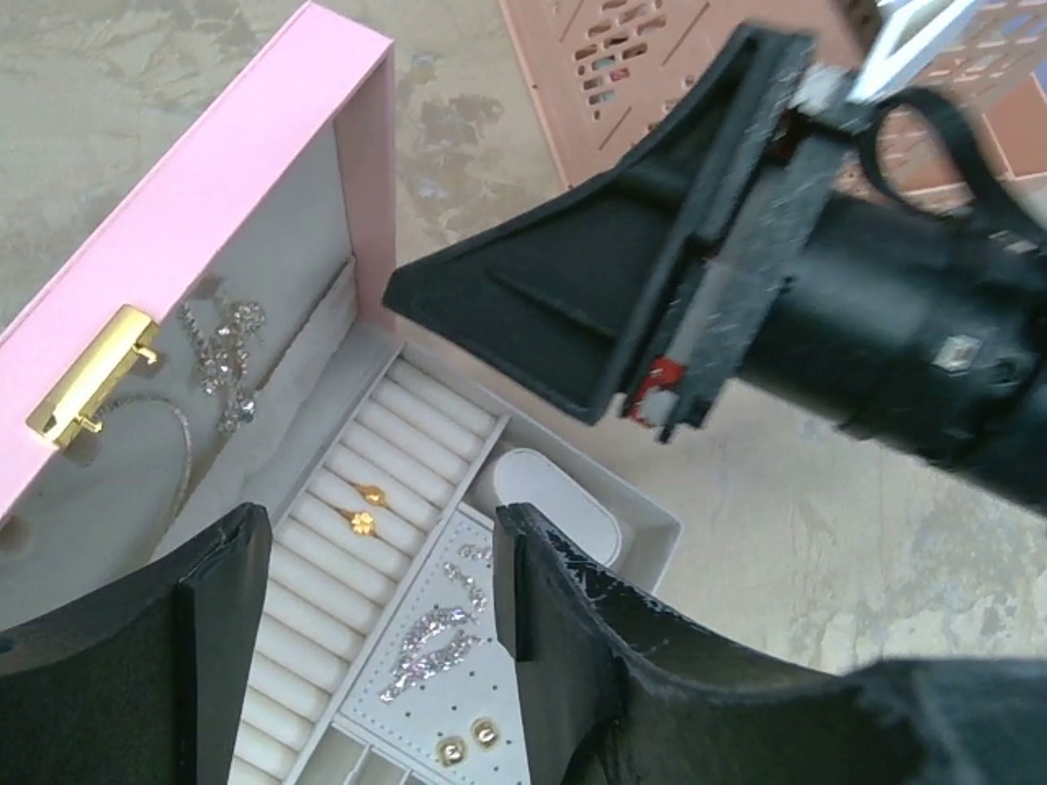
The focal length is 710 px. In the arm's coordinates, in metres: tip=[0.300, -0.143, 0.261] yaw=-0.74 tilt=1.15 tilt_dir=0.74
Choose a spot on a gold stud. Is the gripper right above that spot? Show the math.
Gold stud: at (362, 522)
Going straight down, the gripper lands at: (327, 575)
Gap right in the picture ≈ 0.015 m
Gap up in the picture ≈ 0.023 m
Picture right, in the arm's axes = (cos(yaw), sin(yaw)) = (cos(-0.74), sin(-0.74)) = (0.738, -0.674)
Picture up, in the arm's axes = (-sin(yaw), cos(yaw)) = (0.674, 0.738)
Move = gap right · picture right + gap up · picture up = 0.015 · (0.738, -0.674) + 0.023 · (0.674, 0.738) = (0.027, 0.007) m
Goal = tip + move = (0.300, -0.143) + (0.027, 0.007) = (0.327, -0.136) m
Length of the move = √(0.027² + 0.007²) = 0.028 m
Lined up (within 0.02 m)? 0.028 ≥ 0.02, so no
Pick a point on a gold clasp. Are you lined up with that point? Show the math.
Gold clasp: at (62, 416)
Going straight down, the gripper lands at: (327, 575)
Gap right in the picture ≈ -0.069 m
Gap up in the picture ≈ 0.019 m
Picture right, in the arm's axes = (cos(yaw), sin(yaw)) = (cos(-0.74), sin(-0.74)) = (0.738, -0.674)
Picture up, in the arm's axes = (-sin(yaw), cos(yaw)) = (0.674, 0.738)
Move = gap right · picture right + gap up · picture up = -0.069 · (0.738, -0.674) + 0.019 · (0.674, 0.738) = (-0.038, 0.061) m
Goal = tip + move = (0.300, -0.143) + (-0.038, 0.061) = (0.262, -0.082) m
Length of the move = √((-0.038)² + 0.061²) = 0.072 m
Lined up (within 0.02 m)? 0.072 ≥ 0.02, so no
